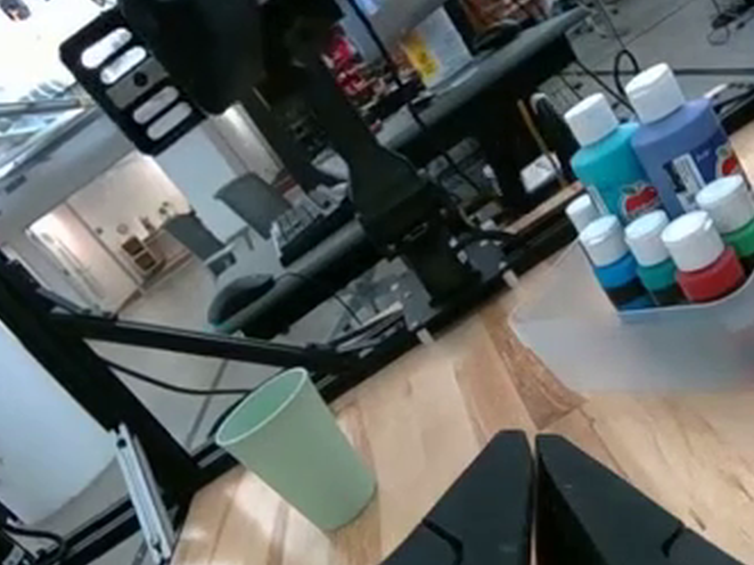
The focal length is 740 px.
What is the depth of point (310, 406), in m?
0.532
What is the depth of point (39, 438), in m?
3.823
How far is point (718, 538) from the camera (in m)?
0.343
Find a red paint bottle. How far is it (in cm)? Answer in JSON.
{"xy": [707, 265], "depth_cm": 39.1}
